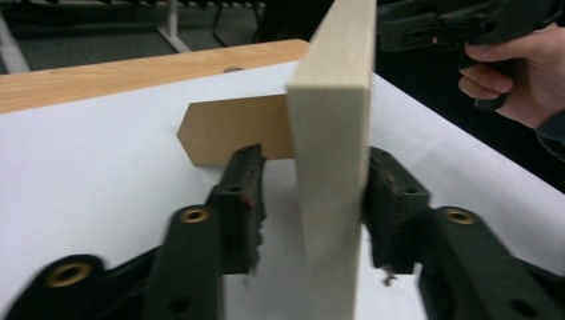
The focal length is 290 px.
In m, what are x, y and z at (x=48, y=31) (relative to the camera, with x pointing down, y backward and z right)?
(-0.654, -1.456, -1.187)

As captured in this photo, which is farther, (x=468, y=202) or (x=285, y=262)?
(x=468, y=202)

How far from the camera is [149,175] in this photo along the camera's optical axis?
0.262 meters

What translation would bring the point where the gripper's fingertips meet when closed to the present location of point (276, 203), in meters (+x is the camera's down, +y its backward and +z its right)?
(0.034, -0.165, -0.015)

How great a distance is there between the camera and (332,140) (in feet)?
0.251

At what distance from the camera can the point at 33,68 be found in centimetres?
123.5

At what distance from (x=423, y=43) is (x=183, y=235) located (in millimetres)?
256

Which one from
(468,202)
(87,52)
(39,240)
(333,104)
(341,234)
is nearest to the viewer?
(333,104)

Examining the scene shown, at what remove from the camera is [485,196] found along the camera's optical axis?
37.8 cm

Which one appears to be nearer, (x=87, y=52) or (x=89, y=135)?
(x=89, y=135)

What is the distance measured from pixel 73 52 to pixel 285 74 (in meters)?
1.424

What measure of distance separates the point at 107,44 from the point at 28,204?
1.628 metres

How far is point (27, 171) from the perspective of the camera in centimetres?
23.3

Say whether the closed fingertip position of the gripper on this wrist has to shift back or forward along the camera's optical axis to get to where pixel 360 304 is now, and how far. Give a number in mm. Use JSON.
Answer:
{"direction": "forward", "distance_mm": 115}

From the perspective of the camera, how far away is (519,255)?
31.8 centimetres

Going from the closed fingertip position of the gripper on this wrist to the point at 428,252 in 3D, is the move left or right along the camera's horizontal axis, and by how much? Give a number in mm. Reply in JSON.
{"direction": "right", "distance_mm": 26}

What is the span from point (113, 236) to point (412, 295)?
247mm

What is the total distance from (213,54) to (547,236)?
0.543 m

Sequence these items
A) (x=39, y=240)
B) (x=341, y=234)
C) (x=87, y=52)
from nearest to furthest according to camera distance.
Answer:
(x=341, y=234), (x=39, y=240), (x=87, y=52)

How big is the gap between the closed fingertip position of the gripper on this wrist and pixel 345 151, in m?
0.038

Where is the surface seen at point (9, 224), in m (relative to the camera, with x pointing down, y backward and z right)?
(0.045, -0.202, -0.191)

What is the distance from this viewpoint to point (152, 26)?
177.7 centimetres

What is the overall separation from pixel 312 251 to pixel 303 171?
34mm

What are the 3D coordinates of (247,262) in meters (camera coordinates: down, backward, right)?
(0.028, -0.079, -0.010)

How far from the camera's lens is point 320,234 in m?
0.097

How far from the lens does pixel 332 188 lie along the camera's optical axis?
0.085m

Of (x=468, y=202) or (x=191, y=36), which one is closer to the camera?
(x=468, y=202)
